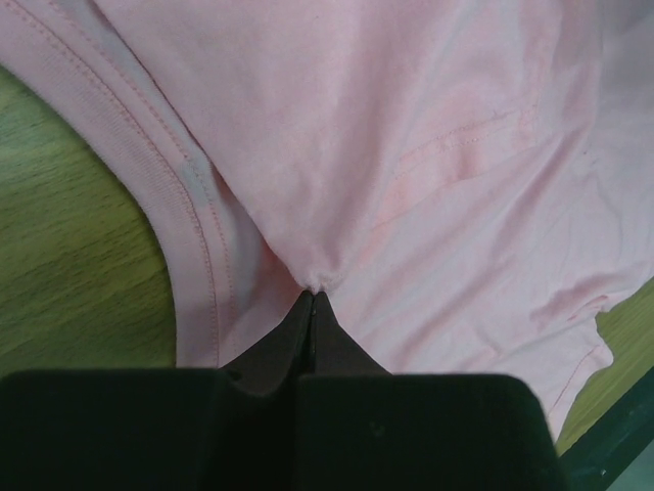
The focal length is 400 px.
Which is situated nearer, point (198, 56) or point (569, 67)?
point (198, 56)

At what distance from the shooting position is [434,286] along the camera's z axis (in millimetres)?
215

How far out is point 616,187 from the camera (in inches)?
10.81

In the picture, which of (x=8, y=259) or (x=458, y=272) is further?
(x=458, y=272)

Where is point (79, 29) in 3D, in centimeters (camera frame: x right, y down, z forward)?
(-7.3, -6.4, 11.5)

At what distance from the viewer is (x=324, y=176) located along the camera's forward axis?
0.16 meters

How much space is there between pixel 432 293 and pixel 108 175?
0.530 ft

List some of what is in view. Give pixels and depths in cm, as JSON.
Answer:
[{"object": "pink t-shirt", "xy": [409, 153], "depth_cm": 18.0}]

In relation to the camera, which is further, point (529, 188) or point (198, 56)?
point (529, 188)

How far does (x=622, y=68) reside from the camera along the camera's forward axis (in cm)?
23.7

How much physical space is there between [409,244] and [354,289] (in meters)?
0.04

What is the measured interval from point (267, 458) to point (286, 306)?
0.12 meters

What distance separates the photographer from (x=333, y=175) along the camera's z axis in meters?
0.16

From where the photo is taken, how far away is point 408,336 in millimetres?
216

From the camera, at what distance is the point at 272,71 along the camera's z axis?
0.464 feet

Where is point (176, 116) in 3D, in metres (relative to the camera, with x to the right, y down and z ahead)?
(-0.052, -0.045, 0.134)

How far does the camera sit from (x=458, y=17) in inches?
6.56

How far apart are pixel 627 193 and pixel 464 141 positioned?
0.576 ft
